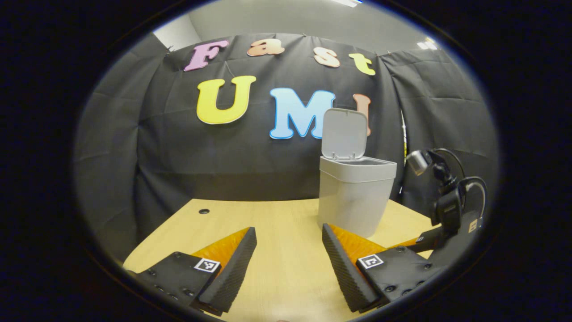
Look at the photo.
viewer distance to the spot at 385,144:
82.4 centimeters.
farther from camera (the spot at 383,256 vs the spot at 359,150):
The spot at 359,150.
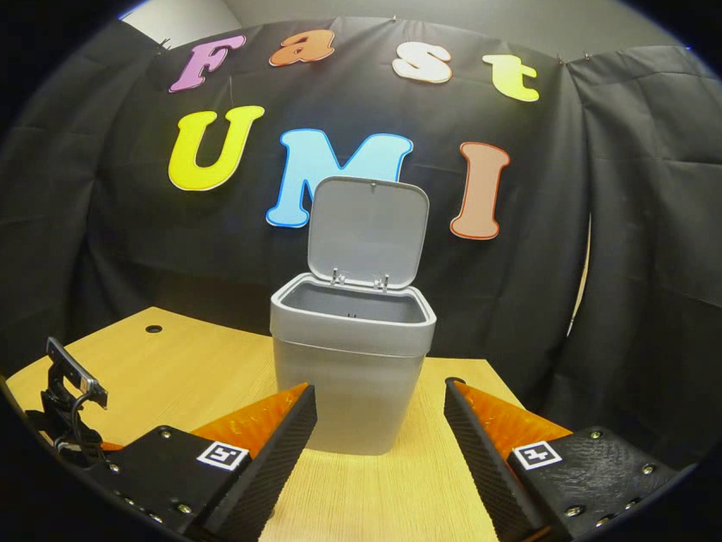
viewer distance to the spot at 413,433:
40.9 centimeters.
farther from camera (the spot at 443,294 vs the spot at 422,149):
The spot at 443,294.
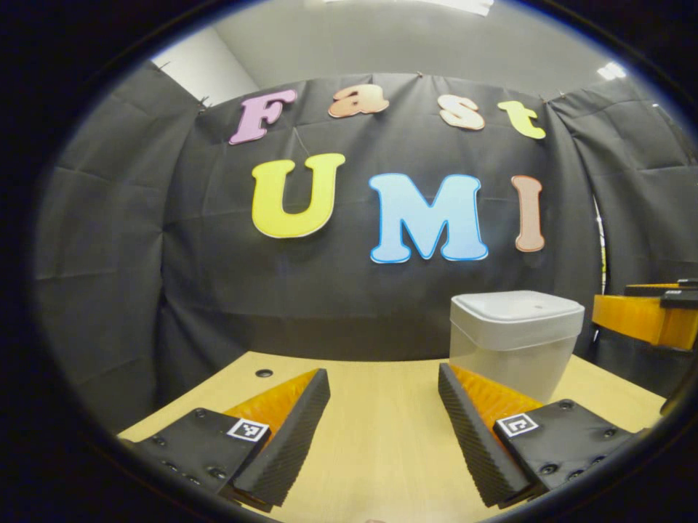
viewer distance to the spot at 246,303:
76.7 centimeters.
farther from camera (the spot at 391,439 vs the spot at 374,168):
The spot at 374,168.
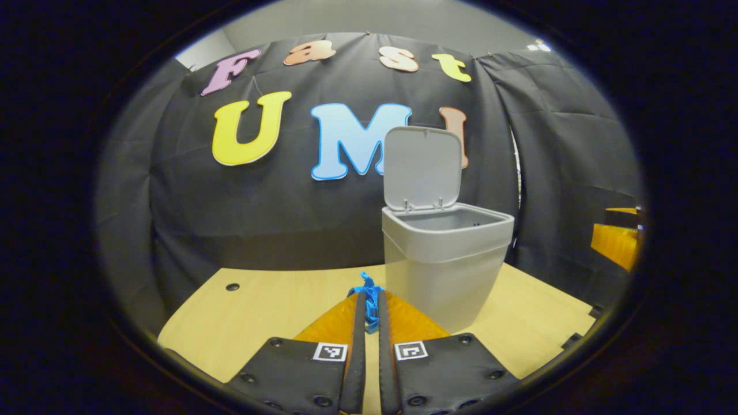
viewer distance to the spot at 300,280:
58.7 centimeters.
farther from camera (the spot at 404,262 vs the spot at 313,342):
The spot at 404,262.
